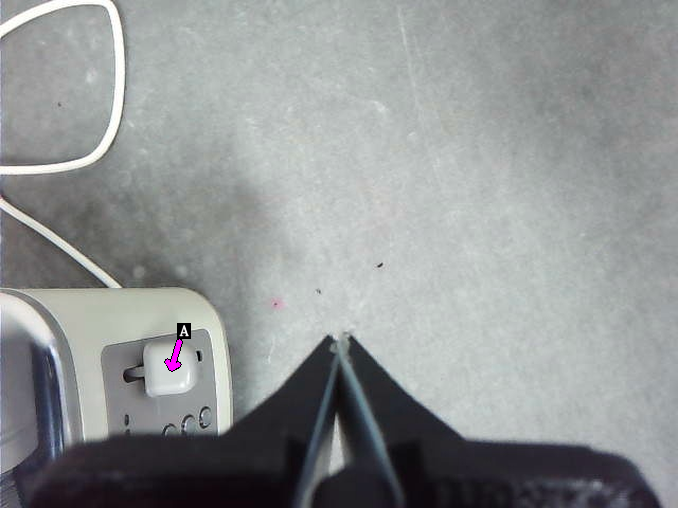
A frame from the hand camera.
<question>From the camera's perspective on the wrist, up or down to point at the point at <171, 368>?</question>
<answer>down</answer>
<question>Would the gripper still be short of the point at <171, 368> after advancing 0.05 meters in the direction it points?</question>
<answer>yes</answer>
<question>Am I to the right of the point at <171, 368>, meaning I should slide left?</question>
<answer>yes</answer>
